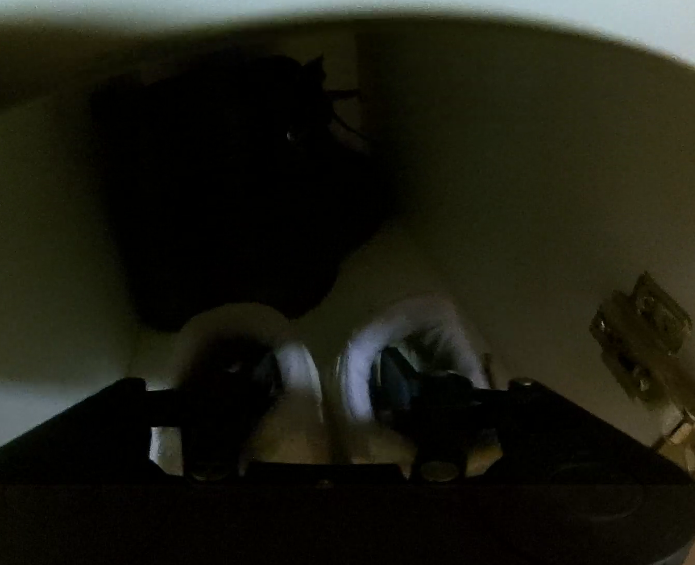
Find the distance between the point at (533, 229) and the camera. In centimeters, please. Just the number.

18.4

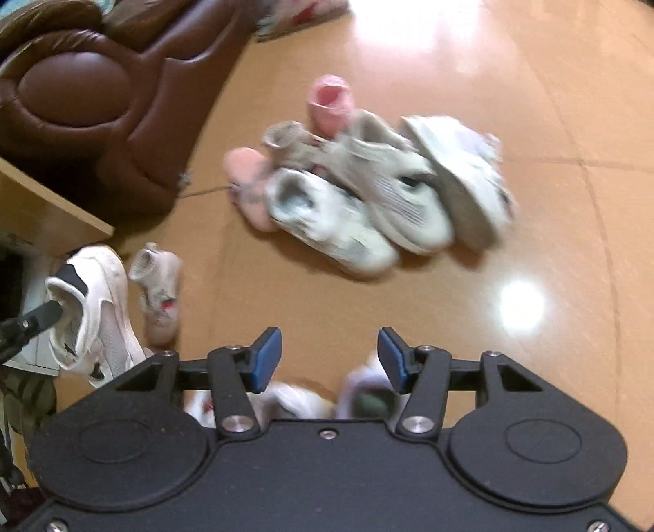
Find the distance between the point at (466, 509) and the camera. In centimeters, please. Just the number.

3.3

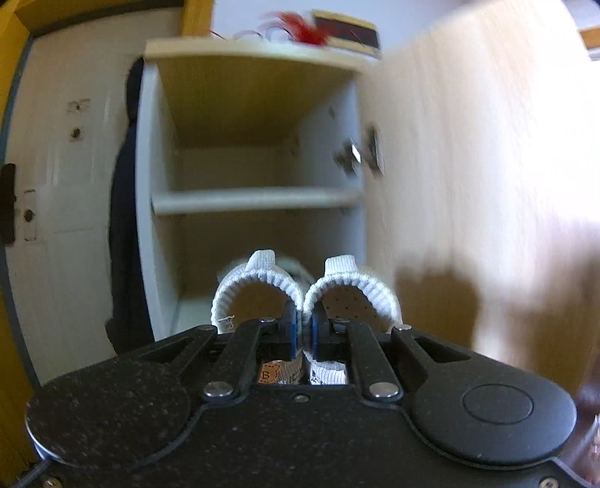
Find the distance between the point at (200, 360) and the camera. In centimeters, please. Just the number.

7.4

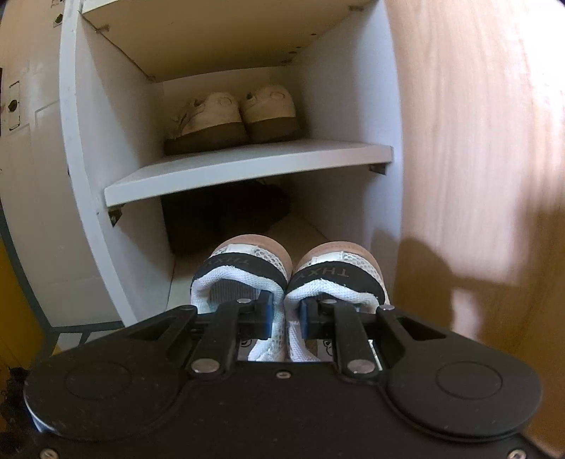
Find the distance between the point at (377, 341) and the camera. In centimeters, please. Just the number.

8.1

